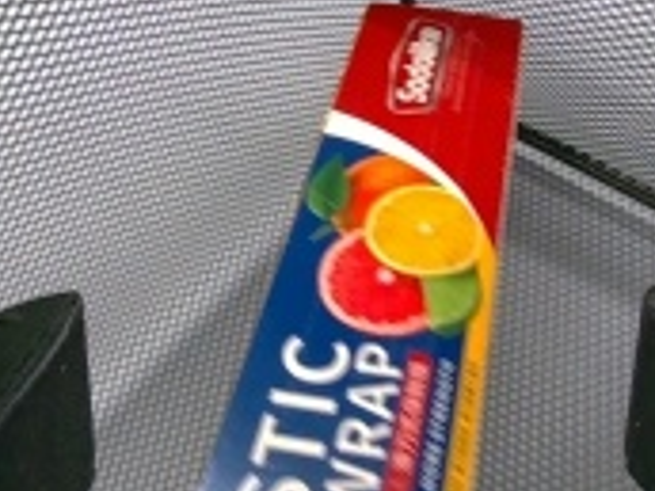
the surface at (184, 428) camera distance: 0.278 metres
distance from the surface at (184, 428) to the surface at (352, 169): 0.115 metres
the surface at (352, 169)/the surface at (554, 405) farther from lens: the surface at (554, 405)
